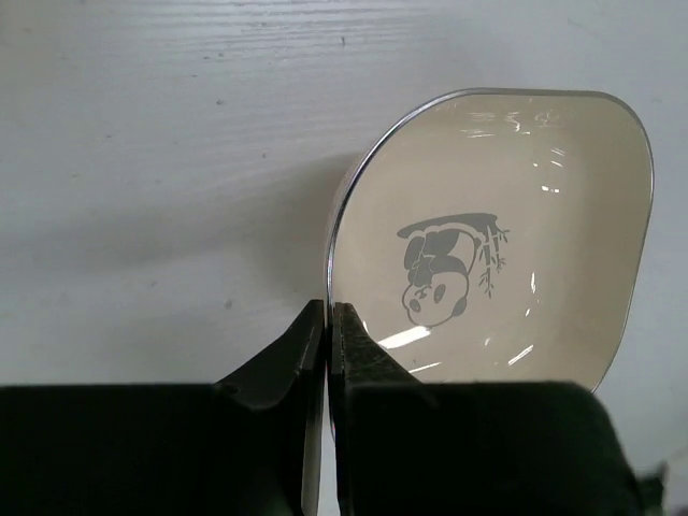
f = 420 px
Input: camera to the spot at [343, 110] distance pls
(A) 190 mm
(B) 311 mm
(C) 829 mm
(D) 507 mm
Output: A
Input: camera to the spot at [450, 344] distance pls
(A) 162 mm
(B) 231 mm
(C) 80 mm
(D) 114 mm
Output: A
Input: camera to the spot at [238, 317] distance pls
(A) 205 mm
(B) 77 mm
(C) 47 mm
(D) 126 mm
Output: A
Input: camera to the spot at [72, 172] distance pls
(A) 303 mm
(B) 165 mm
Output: B
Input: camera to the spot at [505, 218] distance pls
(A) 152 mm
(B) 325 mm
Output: A
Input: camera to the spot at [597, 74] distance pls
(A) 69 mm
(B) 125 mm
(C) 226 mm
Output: C
